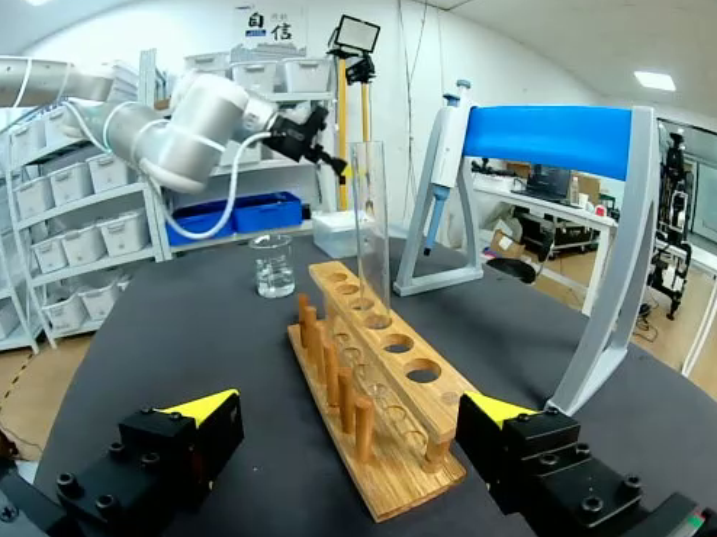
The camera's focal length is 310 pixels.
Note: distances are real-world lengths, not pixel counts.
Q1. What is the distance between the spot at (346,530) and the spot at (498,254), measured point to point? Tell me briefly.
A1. My estimate is 227 centimeters.

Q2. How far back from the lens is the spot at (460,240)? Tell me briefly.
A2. 303 centimeters or so.

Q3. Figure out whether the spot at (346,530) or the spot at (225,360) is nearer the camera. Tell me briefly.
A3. The spot at (346,530) is the nearer one.

